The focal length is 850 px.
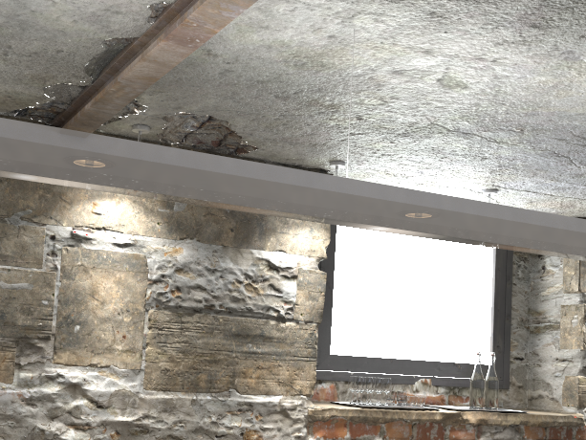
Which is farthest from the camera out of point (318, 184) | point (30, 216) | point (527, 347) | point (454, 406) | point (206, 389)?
point (527, 347)

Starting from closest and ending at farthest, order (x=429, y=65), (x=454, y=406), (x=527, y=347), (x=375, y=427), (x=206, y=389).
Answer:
(x=429, y=65) < (x=206, y=389) < (x=375, y=427) < (x=454, y=406) < (x=527, y=347)

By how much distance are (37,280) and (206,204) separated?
4.88ft

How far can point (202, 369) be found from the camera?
3548mm

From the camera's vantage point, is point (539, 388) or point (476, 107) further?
point (539, 388)

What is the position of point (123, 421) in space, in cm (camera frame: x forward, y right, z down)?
(335, -68, 81)

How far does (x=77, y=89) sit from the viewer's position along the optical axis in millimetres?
2980

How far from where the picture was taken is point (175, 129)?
11.3 feet

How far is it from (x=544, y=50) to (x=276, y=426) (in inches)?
80.0

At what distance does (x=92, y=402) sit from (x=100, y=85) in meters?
1.27

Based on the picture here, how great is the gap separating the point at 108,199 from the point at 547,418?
2539mm

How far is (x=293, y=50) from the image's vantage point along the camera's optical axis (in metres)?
2.46

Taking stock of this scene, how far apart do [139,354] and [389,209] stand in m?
1.59

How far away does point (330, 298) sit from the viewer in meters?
4.31

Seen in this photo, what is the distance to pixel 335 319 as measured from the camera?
14.3ft

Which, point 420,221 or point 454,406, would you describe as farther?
point 454,406

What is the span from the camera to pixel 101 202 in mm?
3428

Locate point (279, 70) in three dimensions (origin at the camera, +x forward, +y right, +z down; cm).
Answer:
(263, -4, -46)

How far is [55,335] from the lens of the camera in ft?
10.7

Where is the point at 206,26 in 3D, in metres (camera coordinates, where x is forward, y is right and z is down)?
(2.08, -0.21, -0.47)

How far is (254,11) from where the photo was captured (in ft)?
7.24

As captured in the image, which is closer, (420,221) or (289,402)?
(420,221)

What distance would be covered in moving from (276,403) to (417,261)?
1.34 meters
